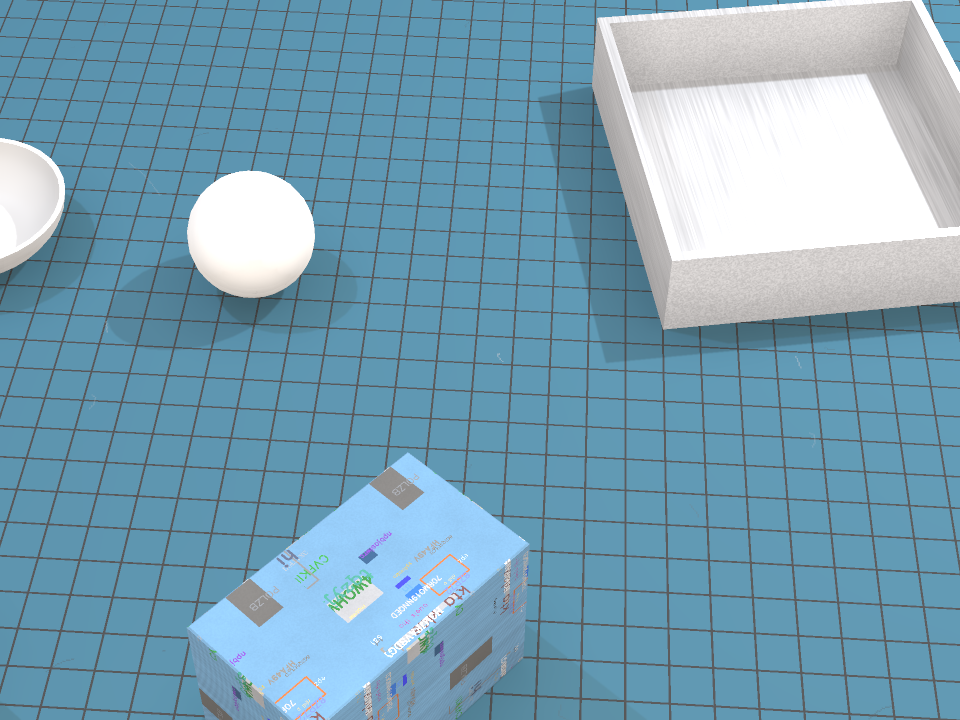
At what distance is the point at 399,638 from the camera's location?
0.667m

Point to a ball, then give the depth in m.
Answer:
[251, 234], 0.865 m

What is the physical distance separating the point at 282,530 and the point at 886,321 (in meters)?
0.341

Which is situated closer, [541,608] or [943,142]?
[541,608]

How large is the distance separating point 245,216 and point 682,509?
265 millimetres

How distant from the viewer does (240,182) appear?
877 millimetres

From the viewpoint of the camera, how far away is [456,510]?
0.710 metres

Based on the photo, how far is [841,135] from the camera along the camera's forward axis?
39.60 inches

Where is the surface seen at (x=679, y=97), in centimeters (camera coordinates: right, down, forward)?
(12.0, -15.8, 102.8)

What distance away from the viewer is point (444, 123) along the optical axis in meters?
1.013

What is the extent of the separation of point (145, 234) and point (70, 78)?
151mm

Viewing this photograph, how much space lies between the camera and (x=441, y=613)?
2.215ft

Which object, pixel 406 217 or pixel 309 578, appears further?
pixel 406 217

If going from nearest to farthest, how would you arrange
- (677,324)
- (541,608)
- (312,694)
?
(312,694), (541,608), (677,324)

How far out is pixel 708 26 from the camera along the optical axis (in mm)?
1010

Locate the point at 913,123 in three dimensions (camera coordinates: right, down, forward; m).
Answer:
(0.258, -0.141, 1.014)

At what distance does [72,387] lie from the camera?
869mm

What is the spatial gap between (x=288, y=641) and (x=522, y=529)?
0.177m
